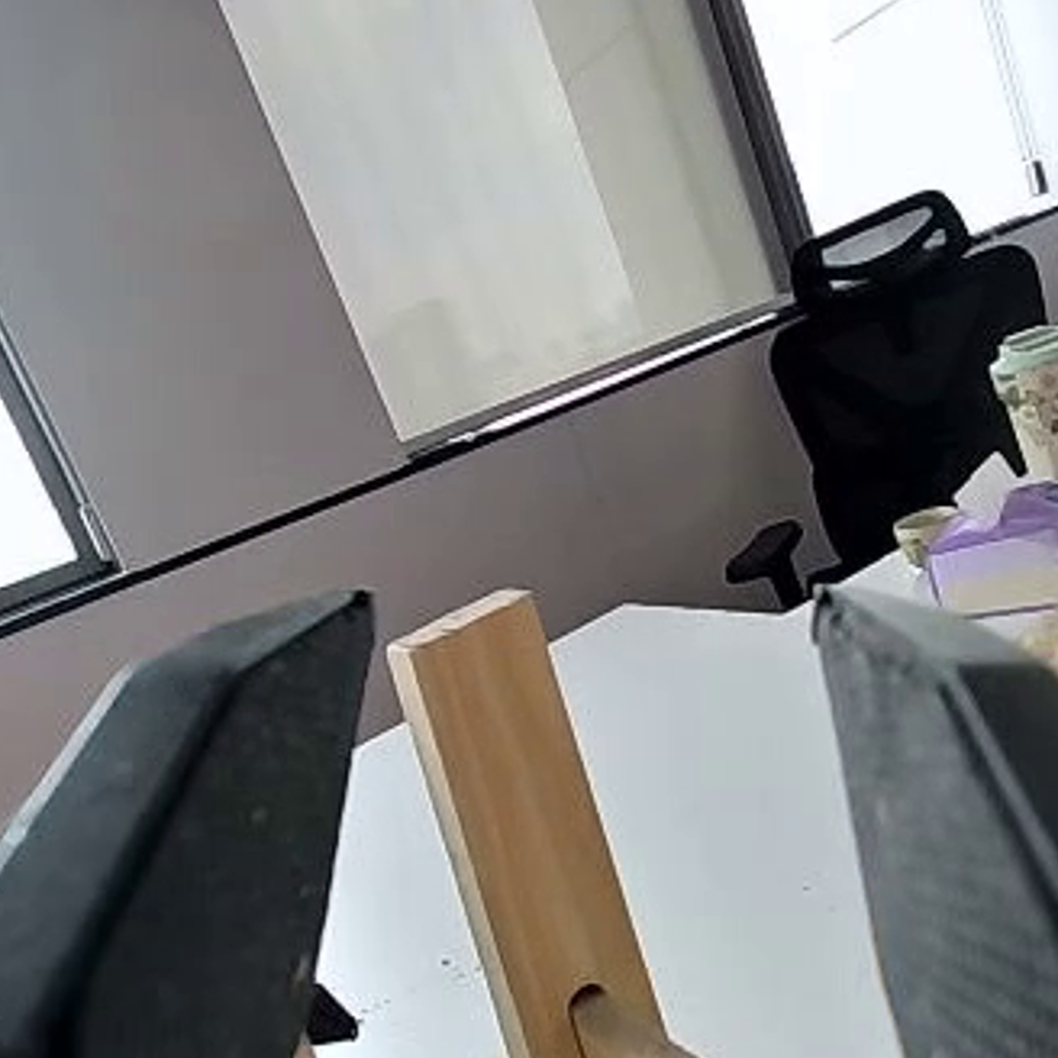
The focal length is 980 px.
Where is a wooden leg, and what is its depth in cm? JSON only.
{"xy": [530, 856], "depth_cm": 23.2}
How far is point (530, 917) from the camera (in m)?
0.230
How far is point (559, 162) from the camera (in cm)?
188.3
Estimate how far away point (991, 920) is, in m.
0.065
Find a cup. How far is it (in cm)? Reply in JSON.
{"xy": [1046, 375], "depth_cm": 86.7}
